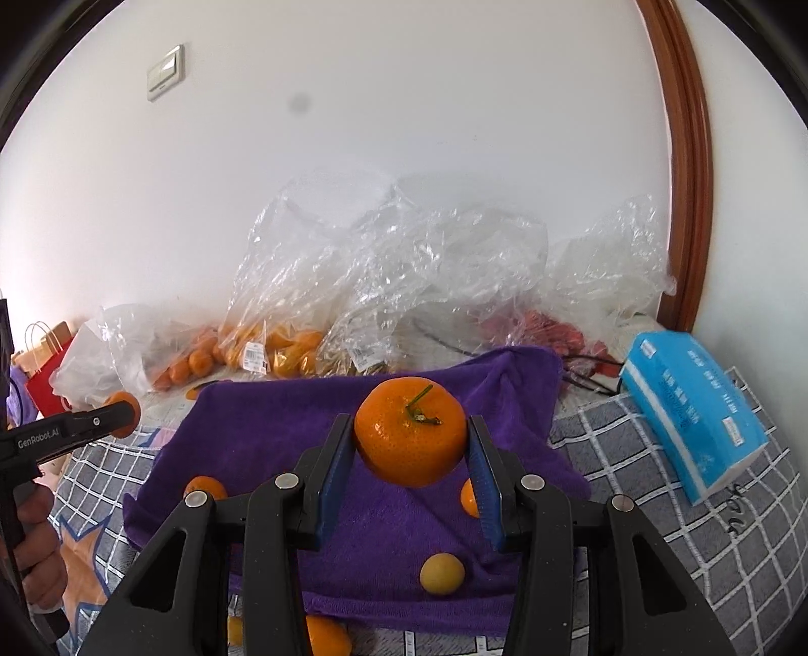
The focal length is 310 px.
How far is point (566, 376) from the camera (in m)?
0.28
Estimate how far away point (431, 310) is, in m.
0.29
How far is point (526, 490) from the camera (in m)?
0.07
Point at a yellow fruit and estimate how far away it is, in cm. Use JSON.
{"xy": [442, 573], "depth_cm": 14.2}
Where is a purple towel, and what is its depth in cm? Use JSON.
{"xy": [263, 429], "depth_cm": 28.5}
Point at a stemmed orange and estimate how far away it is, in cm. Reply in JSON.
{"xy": [410, 432], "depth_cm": 10.0}
